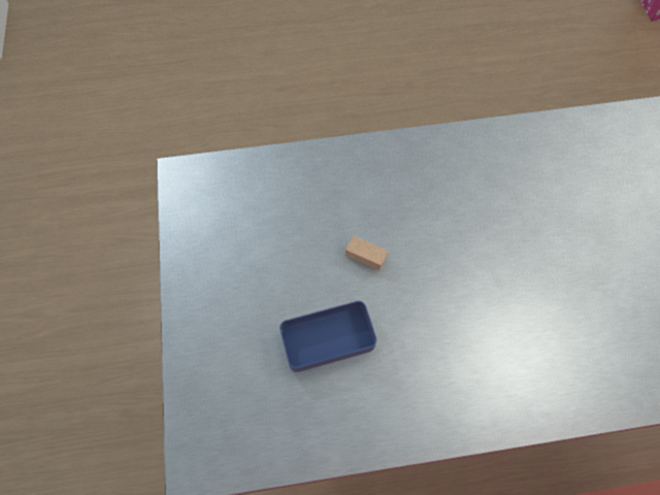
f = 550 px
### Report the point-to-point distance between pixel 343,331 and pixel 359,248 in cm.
approximately 16 cm

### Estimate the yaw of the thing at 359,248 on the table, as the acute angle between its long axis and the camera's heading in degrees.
approximately 65 deg

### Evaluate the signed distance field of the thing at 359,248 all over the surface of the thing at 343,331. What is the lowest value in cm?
approximately 8 cm

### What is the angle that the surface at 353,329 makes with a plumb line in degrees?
approximately 90 deg

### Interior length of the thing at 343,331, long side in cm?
approximately 16 cm

